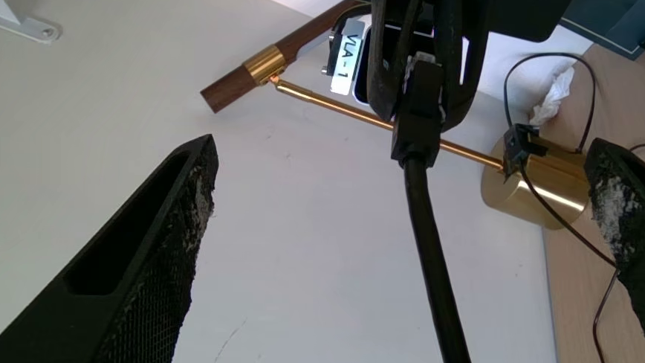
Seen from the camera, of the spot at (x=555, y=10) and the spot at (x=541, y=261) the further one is the spot at (x=541, y=261).
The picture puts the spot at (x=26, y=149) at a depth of 555 mm.
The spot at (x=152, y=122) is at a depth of 624 mm.
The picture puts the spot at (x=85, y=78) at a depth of 629 mm.
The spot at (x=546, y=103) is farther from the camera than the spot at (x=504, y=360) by 213 mm.
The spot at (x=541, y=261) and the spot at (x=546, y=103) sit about 267 mm from each other.
